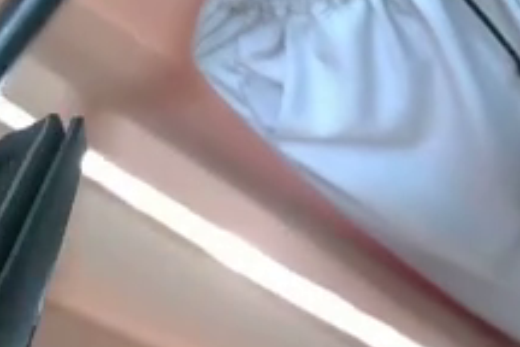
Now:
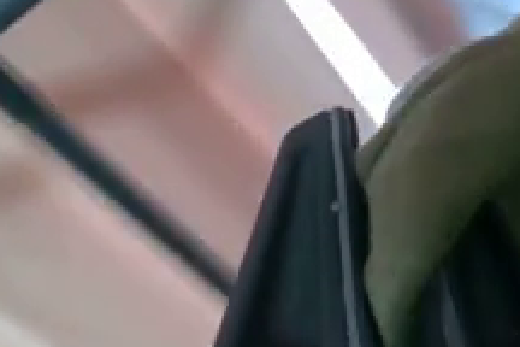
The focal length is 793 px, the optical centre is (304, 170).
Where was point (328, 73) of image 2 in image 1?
[170, 244]
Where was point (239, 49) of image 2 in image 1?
[77, 252]
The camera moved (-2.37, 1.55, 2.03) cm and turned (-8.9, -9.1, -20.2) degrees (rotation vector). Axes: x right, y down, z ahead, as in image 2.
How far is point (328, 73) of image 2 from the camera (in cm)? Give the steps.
Match in image 1: (170, 244)
Lens distortion: small
With the camera's turn undone = (170, 244) rotated by (8.9, 9.1, 20.2) degrees = (299, 94)
Parallax in x = 299 - 328 = -29 px
Pixels from centre = 299 - 304 = -5 px
Depth = (focal length * move right - pixels from centre * move ahead) / parallax = (793 * (-2.37) - (-5) * 2.03) / (-29) = (-1879.41 - (-10.15)) / (-29) = -1869.26 / (-29) = 64.5 cm
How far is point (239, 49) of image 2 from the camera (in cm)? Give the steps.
Match in image 1: (77, 252)
Lens distortion: small
With the camera's turn undone = (77, 252) rotated by (8.9, 9.1, 20.2) degrees = (213, 71)
Parallax in x = 213 - 239 = -26 px
Pixels from centre = 213 - 304 = -91 px
Depth = (focal length * move right - pixels from centre * move ahead) / parallax = (793 * (-2.37) - (-91) * 2.03) / (-26) = (-1879.41 - (-184.73)) / (-26) = -1694.68 / (-26) = 65.2 cm
